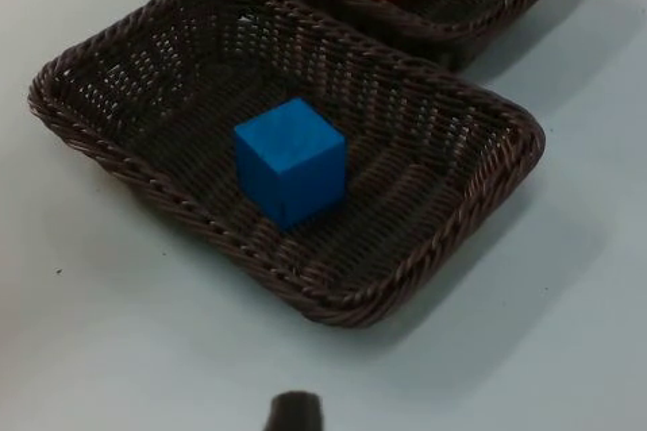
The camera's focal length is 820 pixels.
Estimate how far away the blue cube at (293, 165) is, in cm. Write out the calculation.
True size ~ 7.0 cm
Edge pixels: (265, 113), (319, 213)
Size in pixels = sqrt((319 - 265)**2 + (213 - 113)**2) = 114 px
Distance = focal length * true size / size in pixels = 820 * 7.0 / 114 = 50.4 cm
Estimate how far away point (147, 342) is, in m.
0.470
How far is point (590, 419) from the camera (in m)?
0.426
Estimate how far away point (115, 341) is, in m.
0.472
